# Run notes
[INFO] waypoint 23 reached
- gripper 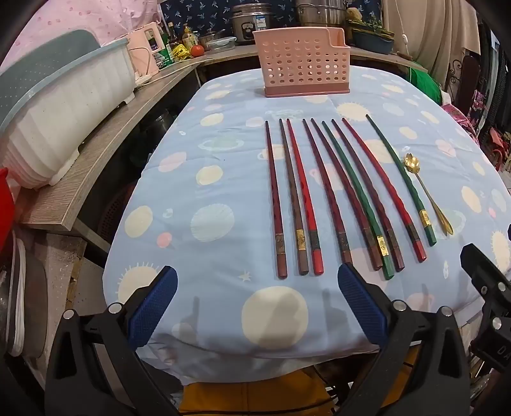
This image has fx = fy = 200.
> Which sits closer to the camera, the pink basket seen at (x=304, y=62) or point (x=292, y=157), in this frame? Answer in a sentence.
It looks like point (x=292, y=157) is nearer.
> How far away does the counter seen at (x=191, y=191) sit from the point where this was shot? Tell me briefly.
Around 0.229m.
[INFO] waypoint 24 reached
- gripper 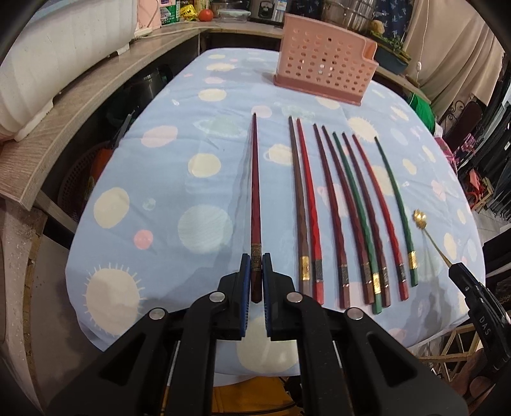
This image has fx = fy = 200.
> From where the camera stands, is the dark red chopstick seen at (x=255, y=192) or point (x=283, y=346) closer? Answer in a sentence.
The nearer one is point (x=283, y=346).
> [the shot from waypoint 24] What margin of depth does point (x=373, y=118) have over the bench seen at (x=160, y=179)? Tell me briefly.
Estimated 0.125m.
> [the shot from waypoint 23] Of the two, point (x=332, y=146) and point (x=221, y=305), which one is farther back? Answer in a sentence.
My answer is point (x=332, y=146).
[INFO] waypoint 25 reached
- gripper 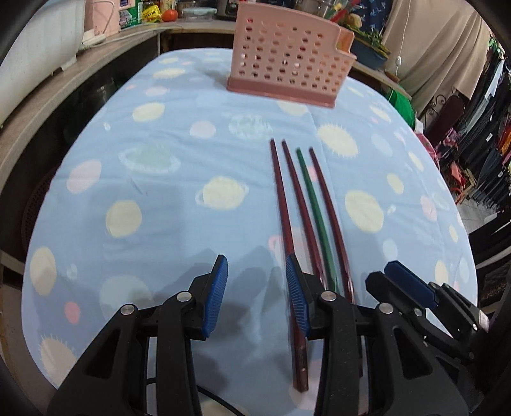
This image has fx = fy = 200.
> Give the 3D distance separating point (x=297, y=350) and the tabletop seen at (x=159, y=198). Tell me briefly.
Roughly 0.160m in a straight line.
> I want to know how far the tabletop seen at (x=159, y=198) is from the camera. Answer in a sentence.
That's 0.152m.
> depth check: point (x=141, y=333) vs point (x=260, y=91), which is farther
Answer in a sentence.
I'd go with point (x=260, y=91).
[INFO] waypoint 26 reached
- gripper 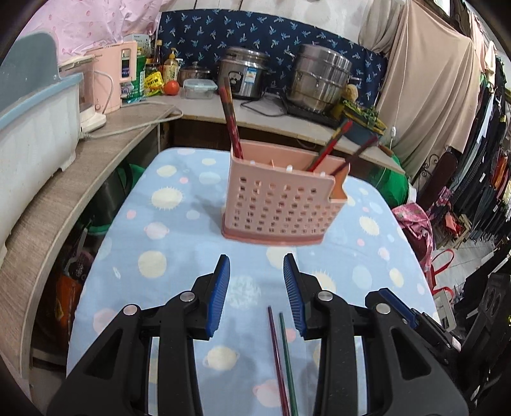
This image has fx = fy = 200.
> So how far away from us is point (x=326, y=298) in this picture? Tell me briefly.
Somewhere near 0.074m.
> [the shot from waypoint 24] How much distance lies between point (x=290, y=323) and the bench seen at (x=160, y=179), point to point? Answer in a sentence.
They're about 0.179m apart.
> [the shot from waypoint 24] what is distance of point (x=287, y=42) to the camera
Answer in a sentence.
Point (x=287, y=42) sits about 0.238m away.
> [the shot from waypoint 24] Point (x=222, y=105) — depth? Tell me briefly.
0.259m or so.
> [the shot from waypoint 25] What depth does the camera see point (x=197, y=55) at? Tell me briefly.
About 0.346m from the camera.
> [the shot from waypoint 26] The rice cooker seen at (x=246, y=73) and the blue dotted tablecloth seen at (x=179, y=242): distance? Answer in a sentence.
I get 0.805m.
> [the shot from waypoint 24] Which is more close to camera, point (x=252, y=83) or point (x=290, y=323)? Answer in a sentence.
It's point (x=290, y=323).
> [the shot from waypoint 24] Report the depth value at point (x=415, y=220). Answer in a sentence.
Point (x=415, y=220) sits about 0.199m away.
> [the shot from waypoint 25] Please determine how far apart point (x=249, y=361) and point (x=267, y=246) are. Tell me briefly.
Looks like 0.088m.
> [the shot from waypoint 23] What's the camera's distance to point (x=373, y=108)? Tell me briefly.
About 0.286m from the camera.
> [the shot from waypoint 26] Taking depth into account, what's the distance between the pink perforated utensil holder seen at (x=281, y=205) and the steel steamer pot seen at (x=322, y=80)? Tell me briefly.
Approximately 0.732m.
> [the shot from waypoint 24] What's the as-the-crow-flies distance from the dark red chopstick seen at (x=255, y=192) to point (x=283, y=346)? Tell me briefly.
~0.135m
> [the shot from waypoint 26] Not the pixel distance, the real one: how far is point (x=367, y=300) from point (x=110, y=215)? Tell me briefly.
About 0.646m apart.
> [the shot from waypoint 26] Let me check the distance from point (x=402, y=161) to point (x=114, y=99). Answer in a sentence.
They're about 1.760m apart.
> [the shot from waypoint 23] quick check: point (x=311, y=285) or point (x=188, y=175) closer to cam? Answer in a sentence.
The closer one is point (x=311, y=285).
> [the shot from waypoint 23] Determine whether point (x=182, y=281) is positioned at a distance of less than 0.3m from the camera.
yes
